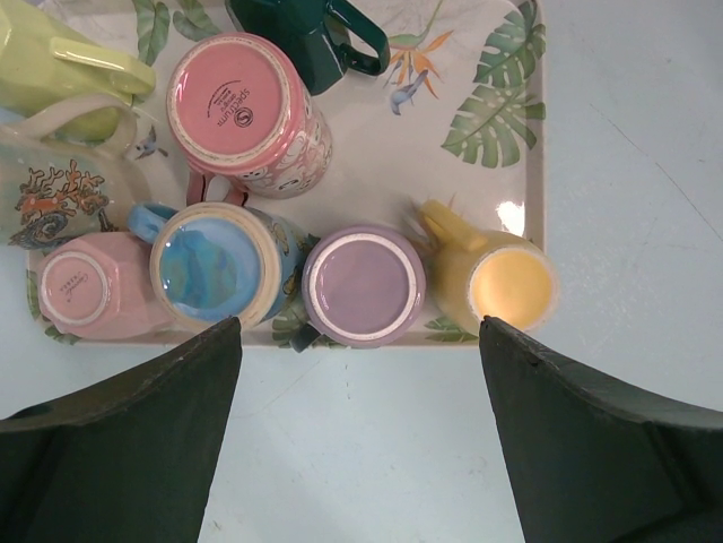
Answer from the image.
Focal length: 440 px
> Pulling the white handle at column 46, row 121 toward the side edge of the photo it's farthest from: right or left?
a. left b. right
b
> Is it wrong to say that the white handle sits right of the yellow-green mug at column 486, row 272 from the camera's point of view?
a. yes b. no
a
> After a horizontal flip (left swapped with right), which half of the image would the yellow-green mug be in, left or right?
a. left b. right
a
